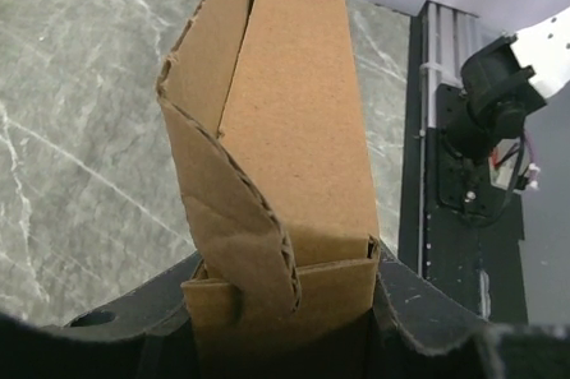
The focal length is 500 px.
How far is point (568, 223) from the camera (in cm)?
61.8
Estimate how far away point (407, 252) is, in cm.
53.1
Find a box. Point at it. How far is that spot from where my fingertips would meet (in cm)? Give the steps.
Where the fingertips would meet: pixel (303, 229), depth ≈ 14.9 cm
Box: pixel (257, 84), depth ≈ 11.0 cm
Forward = object depth - fingertip depth = 11.0 - 14.9 = -3.9 cm
Right of the fingertips ≈ -0.8 cm
Down from the fingertips ≈ -3.7 cm
Total distance = √(forward² + right² + down²) = √((-3.9)² + (-0.8)² + (-3.7)²) = 5.4 cm
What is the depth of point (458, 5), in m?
0.81
